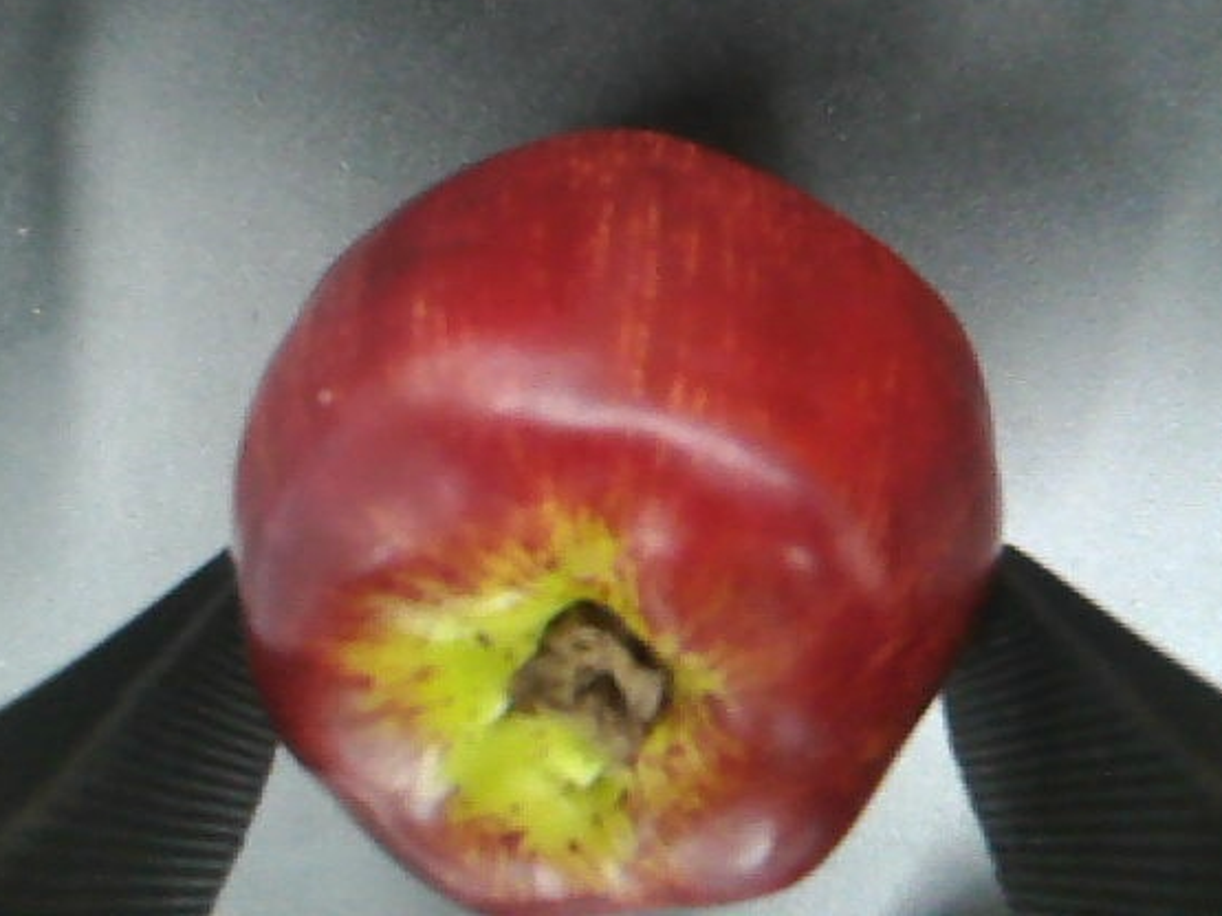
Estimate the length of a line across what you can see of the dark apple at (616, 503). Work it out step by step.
Physical size ~ 7.1 cm
Opposite edges: (395, 852), (811, 198)
Size in pixels = sqrt((811 - 395)**2 + (852 - 198)**2) = 775 px
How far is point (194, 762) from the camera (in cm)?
7.5
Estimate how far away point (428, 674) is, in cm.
9.1
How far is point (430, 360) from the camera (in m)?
0.088
